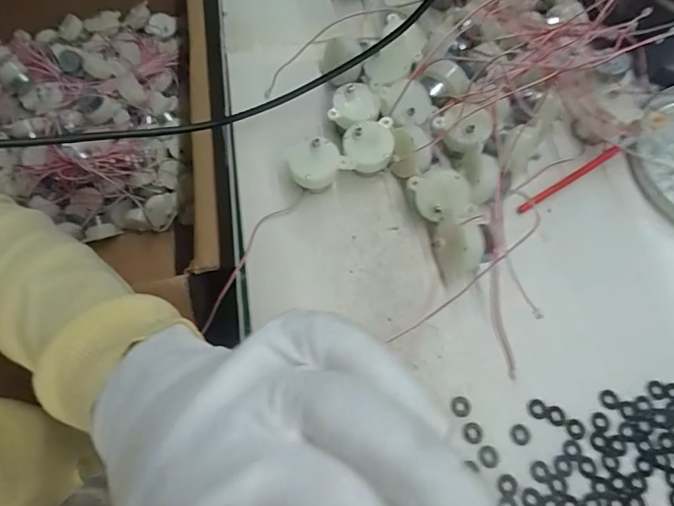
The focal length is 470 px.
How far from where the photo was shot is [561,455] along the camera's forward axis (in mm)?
263

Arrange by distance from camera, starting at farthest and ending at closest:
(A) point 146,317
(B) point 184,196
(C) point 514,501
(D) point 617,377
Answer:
(B) point 184,196 > (D) point 617,377 > (C) point 514,501 > (A) point 146,317

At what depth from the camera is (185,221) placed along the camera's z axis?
1.698 ft

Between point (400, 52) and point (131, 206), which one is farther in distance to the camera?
point (131, 206)

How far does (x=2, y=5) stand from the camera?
54.0cm

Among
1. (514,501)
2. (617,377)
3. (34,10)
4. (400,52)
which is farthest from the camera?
(34,10)

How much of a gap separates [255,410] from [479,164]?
0.22 meters

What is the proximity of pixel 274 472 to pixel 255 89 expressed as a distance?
0.31 metres

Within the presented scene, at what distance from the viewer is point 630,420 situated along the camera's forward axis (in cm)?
27.2

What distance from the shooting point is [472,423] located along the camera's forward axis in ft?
0.87

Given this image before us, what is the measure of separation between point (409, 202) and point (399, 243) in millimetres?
30

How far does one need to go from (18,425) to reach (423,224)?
0.873ft

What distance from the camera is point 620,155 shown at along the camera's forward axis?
0.33 meters

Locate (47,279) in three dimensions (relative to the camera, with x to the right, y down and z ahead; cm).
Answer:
(-15.3, 1.3, 24.3)

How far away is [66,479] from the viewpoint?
0.890ft

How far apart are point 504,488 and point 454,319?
90mm

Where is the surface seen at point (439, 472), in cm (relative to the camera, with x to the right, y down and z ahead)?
(2.6, 5.6, 12.5)

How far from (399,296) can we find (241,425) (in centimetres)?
16.2

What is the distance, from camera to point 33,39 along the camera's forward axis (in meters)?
0.57

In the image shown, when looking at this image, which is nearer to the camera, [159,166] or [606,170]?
[606,170]

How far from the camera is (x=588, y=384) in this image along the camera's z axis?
0.28 meters

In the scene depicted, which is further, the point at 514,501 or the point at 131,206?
the point at 131,206

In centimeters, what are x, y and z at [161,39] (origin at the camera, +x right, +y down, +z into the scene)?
(-22.1, -26.7, 56.8)
